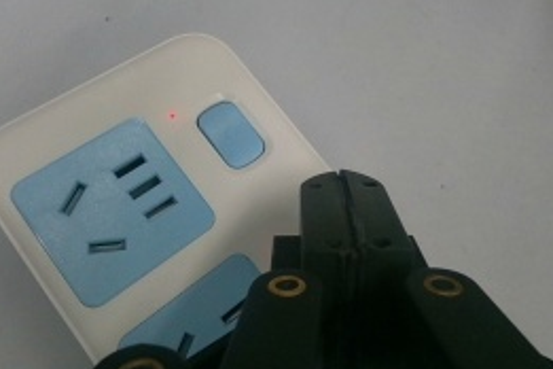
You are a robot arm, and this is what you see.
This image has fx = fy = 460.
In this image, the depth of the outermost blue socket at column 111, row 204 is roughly 10.6 centimetres.
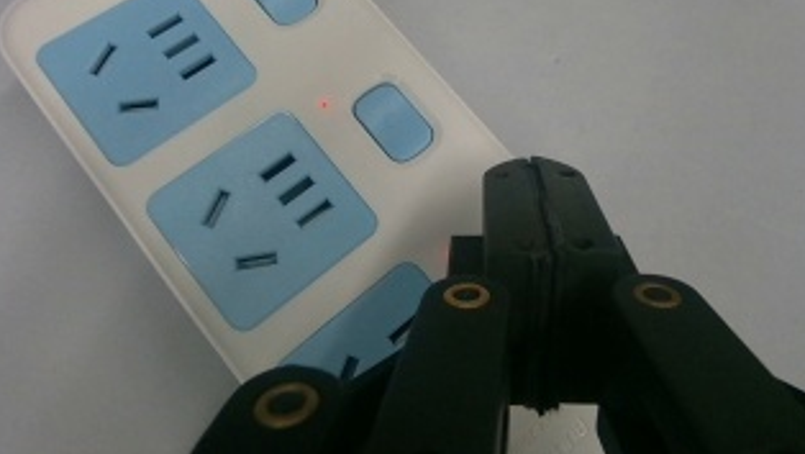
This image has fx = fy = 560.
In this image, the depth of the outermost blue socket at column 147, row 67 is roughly 11.9 centimetres.
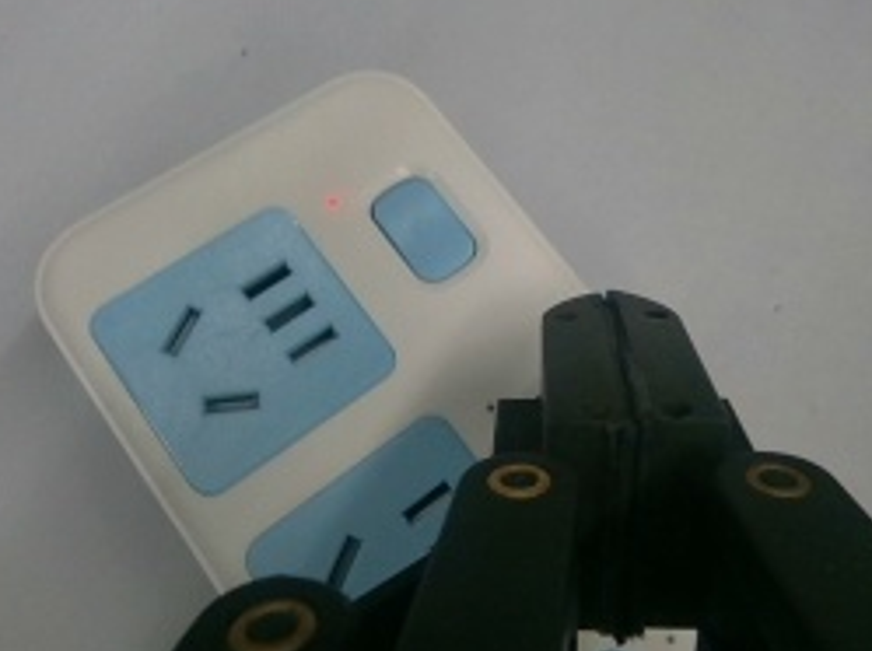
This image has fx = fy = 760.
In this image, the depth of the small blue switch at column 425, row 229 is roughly 12.5 centimetres.
